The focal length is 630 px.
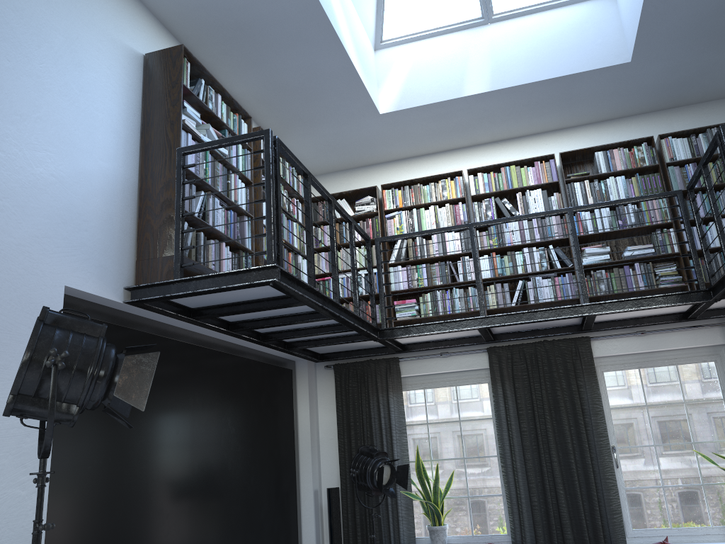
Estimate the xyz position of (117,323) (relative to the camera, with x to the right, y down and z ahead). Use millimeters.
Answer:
(-1438, 450, 3688)

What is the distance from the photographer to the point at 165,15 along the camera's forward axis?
14.5 ft

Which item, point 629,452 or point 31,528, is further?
point 629,452

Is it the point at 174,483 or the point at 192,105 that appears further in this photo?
the point at 192,105

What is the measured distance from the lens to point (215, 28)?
180 inches

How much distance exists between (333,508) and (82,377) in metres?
4.24

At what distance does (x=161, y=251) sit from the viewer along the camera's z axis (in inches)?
146

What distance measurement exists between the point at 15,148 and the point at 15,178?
15 centimetres

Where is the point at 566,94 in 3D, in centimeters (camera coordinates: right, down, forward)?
(189, -141, 581)

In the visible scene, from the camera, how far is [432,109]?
5895 millimetres

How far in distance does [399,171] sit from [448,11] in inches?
68.4

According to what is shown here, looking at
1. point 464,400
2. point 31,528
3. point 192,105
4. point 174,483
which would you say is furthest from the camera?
point 464,400

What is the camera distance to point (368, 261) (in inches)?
218

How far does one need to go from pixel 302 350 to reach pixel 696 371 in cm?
360

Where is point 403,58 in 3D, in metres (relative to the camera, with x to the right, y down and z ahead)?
(0.40, -1.80, 6.01)

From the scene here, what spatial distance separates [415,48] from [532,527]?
447 cm

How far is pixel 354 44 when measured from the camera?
527cm

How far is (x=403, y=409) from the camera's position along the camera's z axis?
6.06m

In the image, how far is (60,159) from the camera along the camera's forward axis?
326cm

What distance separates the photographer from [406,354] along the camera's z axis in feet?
20.6

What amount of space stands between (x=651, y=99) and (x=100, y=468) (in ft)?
18.3

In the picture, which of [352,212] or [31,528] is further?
[352,212]

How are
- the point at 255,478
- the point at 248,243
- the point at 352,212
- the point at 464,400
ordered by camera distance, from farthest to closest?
the point at 352,212 → the point at 464,400 → the point at 255,478 → the point at 248,243
